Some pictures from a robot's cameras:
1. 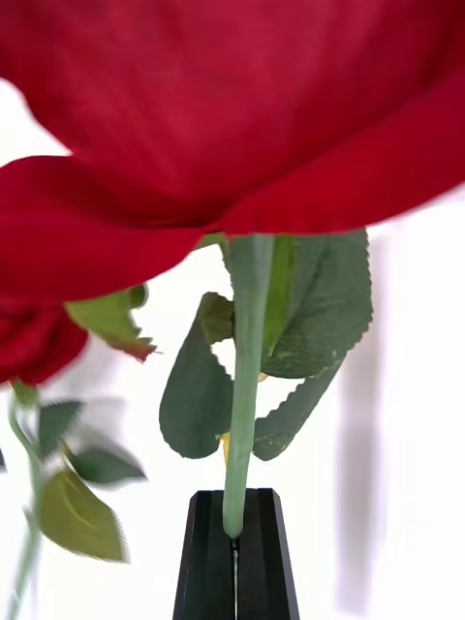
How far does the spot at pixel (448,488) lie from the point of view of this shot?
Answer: ~26.1 cm
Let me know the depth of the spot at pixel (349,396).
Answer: ~24.9 cm
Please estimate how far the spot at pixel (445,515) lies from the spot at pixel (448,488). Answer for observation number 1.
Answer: ~2.2 cm
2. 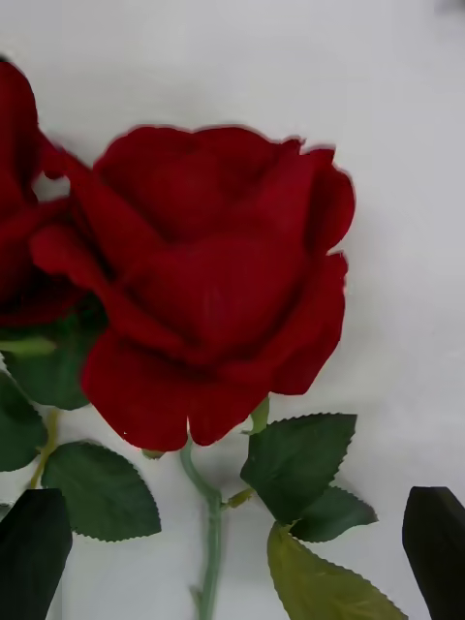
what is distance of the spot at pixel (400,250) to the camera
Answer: ~14.6 cm
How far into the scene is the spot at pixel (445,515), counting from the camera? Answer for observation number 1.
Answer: ~26.7 cm
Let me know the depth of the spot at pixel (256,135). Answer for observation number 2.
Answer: ~13.1 cm
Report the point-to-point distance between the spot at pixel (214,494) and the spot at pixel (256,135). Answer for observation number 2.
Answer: ~14.7 cm
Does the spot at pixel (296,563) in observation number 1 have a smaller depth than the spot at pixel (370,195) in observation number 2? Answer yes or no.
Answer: no
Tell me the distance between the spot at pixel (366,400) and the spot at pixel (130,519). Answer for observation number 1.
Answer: ~18.9 cm
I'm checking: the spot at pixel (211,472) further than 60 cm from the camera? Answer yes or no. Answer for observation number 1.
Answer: no
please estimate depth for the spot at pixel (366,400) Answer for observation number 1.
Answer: ~24.9 cm
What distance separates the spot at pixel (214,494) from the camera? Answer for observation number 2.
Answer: ~16.7 cm
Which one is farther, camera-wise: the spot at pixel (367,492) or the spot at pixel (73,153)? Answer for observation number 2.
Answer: the spot at pixel (367,492)
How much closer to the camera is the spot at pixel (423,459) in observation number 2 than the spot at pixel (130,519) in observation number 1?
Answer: 10.8 cm
